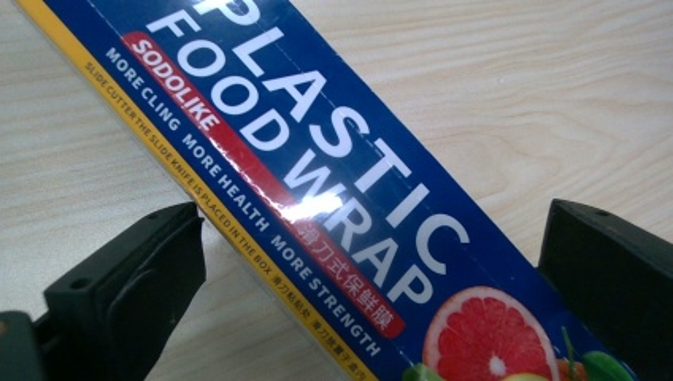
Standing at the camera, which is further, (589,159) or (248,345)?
(589,159)

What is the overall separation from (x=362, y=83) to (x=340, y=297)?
0.167ft

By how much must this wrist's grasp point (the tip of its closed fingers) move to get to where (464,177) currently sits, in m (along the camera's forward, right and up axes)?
(0.033, 0.045, 0.013)

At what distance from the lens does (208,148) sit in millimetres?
73

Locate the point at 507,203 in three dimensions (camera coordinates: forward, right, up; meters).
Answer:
(0.148, 0.074, -0.006)

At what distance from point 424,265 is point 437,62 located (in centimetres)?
11.4

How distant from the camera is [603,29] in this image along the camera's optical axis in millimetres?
185

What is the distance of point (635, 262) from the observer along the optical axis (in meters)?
0.06

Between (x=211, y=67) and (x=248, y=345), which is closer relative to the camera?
(x=211, y=67)

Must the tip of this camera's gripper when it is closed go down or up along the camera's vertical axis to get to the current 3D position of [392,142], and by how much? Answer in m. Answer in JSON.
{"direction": "up", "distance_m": 0.019}

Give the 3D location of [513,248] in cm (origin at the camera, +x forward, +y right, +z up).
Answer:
(8.1, 4.2, -1.4)

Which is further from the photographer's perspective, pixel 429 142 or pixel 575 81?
pixel 575 81

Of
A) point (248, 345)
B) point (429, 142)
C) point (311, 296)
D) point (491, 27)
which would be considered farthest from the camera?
point (491, 27)

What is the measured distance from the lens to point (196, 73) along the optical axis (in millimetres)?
76

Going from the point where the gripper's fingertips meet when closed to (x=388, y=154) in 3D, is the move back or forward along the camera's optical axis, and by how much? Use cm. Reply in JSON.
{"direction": "back", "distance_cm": 3.3}

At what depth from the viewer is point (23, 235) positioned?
10.9cm

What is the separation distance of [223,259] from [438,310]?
77mm

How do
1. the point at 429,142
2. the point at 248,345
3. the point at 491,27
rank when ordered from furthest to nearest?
the point at 491,27 → the point at 429,142 → the point at 248,345

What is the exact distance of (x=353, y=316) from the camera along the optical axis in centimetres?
7.1

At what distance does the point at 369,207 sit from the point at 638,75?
19.9 centimetres

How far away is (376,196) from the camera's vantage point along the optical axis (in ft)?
0.25

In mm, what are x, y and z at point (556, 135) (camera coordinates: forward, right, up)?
(162, 104, 26)

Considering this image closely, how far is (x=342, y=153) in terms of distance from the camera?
0.08 m

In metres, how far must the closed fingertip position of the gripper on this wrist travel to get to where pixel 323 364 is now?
0.06

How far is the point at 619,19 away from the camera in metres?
0.19

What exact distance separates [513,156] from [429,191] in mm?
95

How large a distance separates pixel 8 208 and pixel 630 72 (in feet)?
0.92
